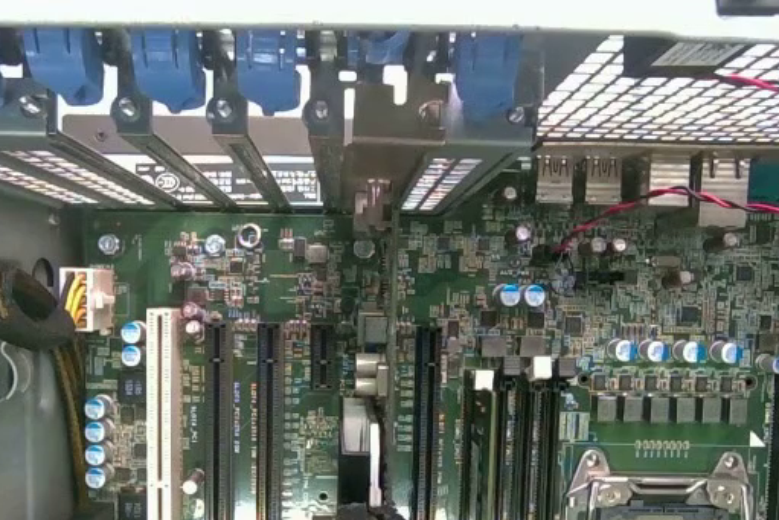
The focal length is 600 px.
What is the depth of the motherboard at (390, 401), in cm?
23.8
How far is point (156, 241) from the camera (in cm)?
23.4
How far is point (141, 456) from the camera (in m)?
0.237
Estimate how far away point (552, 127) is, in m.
0.183
